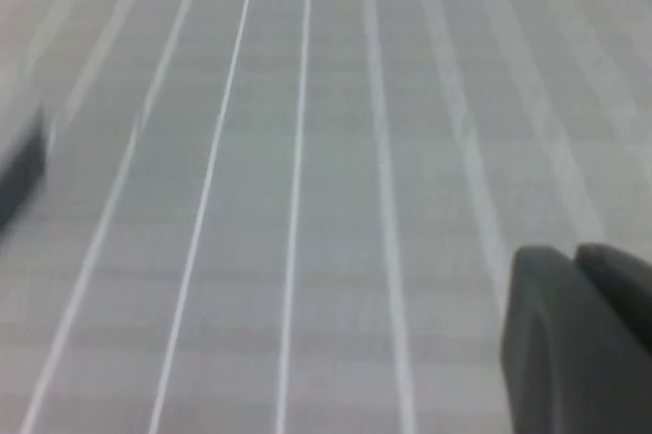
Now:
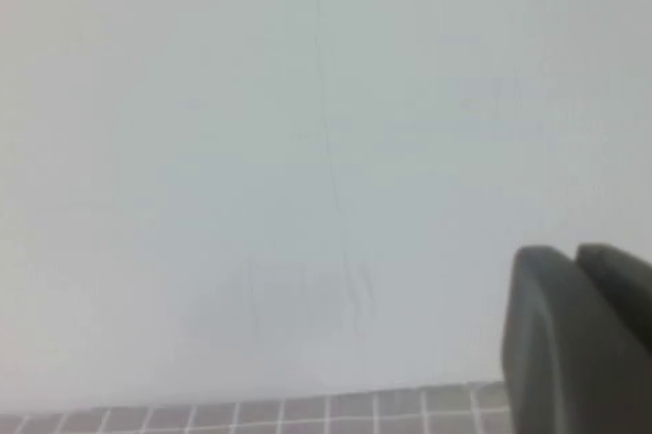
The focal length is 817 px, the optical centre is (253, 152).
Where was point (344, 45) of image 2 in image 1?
out of view
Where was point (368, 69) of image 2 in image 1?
out of view
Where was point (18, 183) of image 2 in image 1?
out of view
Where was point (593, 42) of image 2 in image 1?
out of view
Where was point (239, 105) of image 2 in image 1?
out of view
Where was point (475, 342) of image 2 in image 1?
out of view
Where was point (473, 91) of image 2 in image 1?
out of view
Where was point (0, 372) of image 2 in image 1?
out of view
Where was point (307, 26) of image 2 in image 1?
out of view
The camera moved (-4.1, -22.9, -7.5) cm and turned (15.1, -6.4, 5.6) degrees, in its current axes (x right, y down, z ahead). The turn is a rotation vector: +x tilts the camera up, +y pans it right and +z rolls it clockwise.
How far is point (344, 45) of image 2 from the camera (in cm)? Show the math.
Match in image 1: out of view, so can't triangulate
Estimated depth ≈ 68.7 cm
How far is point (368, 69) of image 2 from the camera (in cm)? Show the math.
Match in image 1: out of view, so can't triangulate
Estimated depth ≈ 69.2 cm
